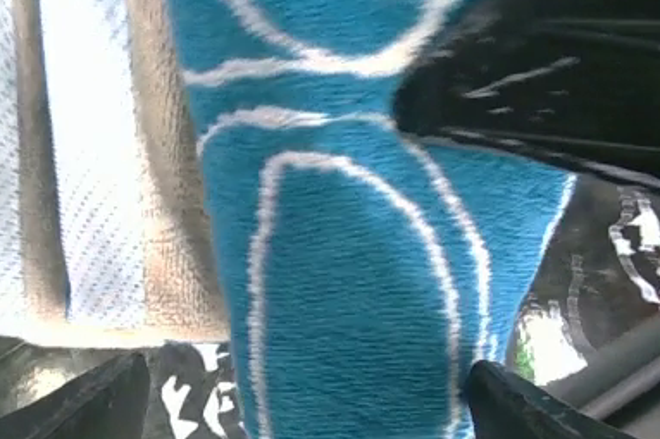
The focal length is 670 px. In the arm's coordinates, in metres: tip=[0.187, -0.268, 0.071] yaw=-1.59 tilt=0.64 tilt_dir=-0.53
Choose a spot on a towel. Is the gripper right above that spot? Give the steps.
Towel: pixel (379, 253)
Where the gripper would land: (307, 377)
Gap right in the picture ≈ 0.012 m
Gap up in the picture ≈ 0.029 m
Picture right, in the arm's axes = (cos(yaw), sin(yaw)) = (cos(-1.59), sin(-1.59)) = (-0.019, -1.000)
Picture up, in the arm's axes = (-sin(yaw), cos(yaw)) = (1.000, -0.019)
Move = gap right · picture right + gap up · picture up = 0.012 · (-0.019, -1.000) + 0.029 · (1.000, -0.019) = (0.029, -0.013) m
Goal = tip + move = (0.187, -0.268) + (0.029, -0.013) = (0.216, -0.281) m
Length of the move = √(0.029² + (-0.013)²) = 0.032 m
Lined up (within 0.02 m)? 0.032 ≥ 0.02, so no
